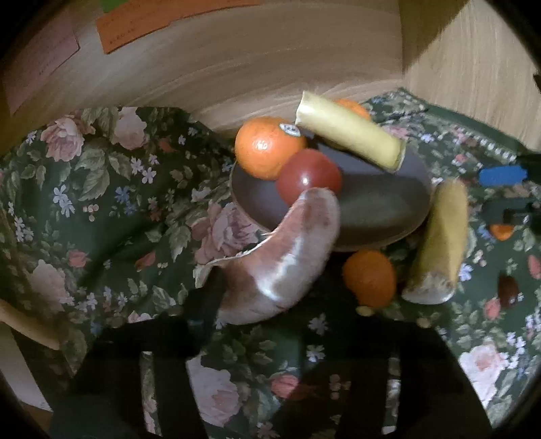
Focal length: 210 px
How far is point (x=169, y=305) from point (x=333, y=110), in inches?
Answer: 8 inches
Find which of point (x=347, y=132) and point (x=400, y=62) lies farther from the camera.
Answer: Point (x=400, y=62)
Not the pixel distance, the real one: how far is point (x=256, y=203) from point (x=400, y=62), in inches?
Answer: 18 inches
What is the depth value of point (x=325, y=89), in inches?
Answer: 11 inches
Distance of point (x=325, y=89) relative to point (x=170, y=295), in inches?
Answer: 14 inches
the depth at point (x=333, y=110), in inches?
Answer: 6 inches
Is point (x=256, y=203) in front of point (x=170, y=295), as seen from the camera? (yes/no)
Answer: No
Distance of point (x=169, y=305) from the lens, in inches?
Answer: 5 inches
